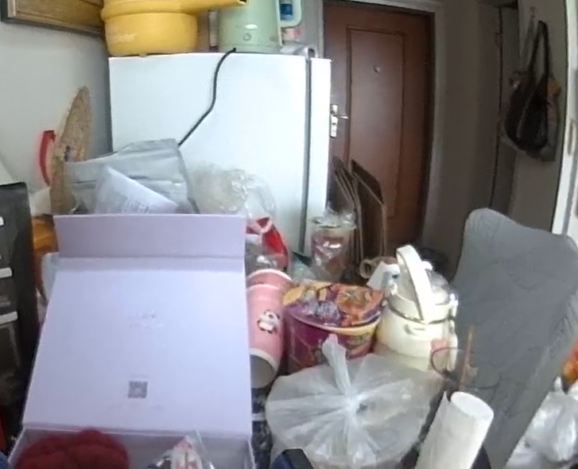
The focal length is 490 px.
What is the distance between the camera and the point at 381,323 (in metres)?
0.60

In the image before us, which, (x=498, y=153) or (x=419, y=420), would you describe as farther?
(x=498, y=153)

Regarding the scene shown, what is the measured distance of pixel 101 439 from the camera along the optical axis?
37.9 cm

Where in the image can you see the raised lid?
[143,331]

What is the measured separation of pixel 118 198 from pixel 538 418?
1.64 m

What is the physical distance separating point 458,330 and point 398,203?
328.7 cm

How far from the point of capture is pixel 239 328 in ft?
1.66

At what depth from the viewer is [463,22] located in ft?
10.46

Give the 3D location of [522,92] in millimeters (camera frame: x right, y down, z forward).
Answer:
(1138, -691, 2072)

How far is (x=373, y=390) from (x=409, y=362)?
163mm

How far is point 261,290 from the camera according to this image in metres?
0.68

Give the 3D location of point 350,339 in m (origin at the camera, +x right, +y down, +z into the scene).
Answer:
(0.076, 0.121, 0.579)

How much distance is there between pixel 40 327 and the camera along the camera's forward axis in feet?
1.56

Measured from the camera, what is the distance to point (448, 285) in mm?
603

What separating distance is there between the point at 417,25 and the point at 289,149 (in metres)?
3.17

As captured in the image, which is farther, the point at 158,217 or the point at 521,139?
the point at 521,139

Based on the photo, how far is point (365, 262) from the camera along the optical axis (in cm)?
95.0

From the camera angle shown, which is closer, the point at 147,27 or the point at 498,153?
the point at 147,27
